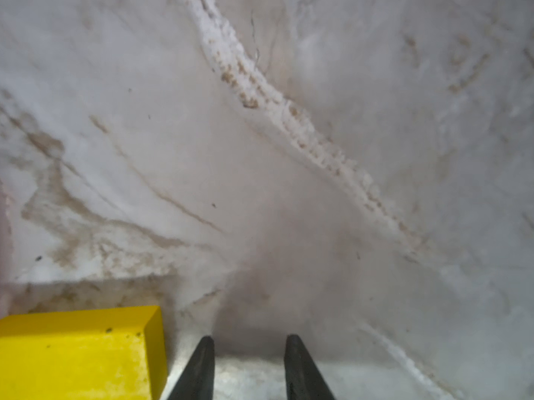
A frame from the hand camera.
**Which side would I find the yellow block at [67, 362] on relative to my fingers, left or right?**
left

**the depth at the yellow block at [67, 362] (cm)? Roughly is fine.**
approx. 8cm

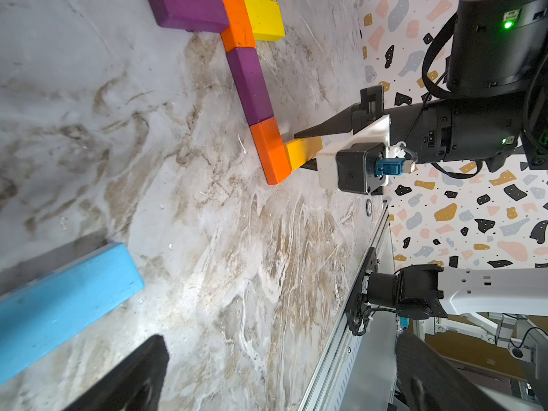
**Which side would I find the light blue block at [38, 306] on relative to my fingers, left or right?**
left

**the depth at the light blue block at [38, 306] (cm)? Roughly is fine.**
approx. 10cm

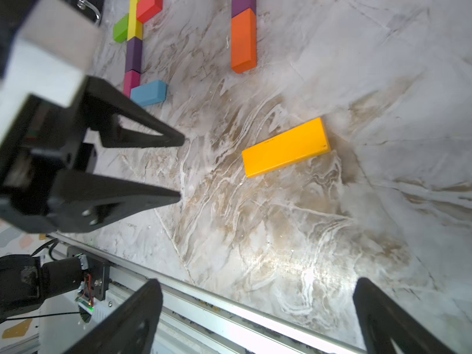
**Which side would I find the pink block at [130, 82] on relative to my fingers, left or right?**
left

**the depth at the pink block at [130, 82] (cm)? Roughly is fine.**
approx. 36cm

